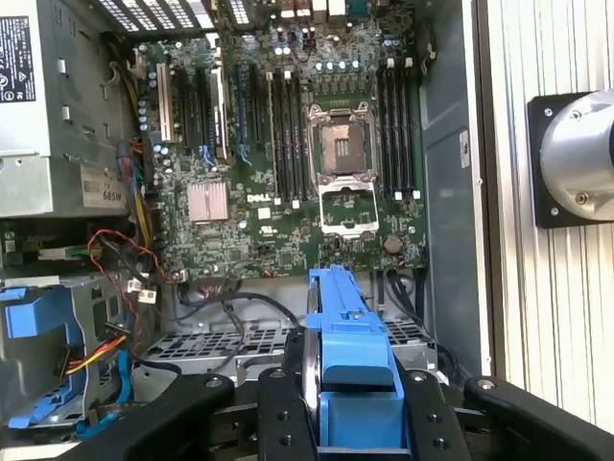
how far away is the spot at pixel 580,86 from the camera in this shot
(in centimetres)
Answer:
~46.3 cm
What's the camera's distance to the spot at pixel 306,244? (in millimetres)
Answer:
~446 mm
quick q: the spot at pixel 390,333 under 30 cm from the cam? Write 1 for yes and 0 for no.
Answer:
0
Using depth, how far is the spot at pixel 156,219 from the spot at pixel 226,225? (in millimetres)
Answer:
~82 mm
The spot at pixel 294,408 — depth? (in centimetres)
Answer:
~9.4 cm
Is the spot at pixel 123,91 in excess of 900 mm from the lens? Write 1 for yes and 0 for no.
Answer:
0
